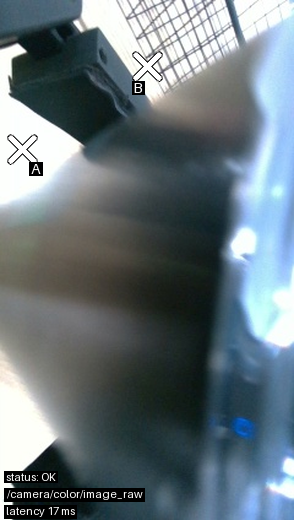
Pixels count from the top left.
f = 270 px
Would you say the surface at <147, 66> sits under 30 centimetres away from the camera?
yes
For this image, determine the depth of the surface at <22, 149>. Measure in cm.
15.2
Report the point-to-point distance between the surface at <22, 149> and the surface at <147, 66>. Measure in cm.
12.4
